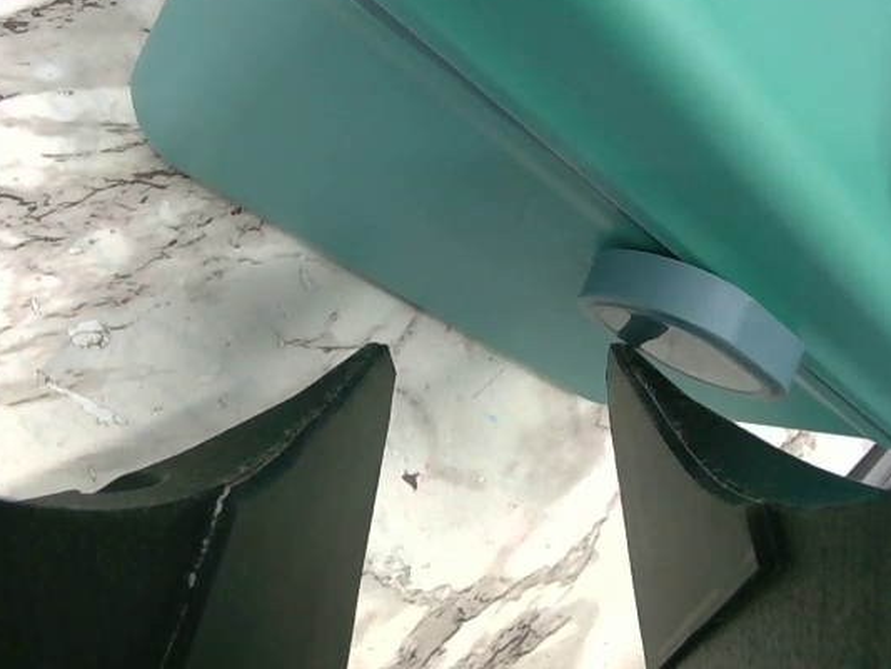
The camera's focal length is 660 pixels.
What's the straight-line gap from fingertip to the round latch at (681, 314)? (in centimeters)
roughly 5.0 cm
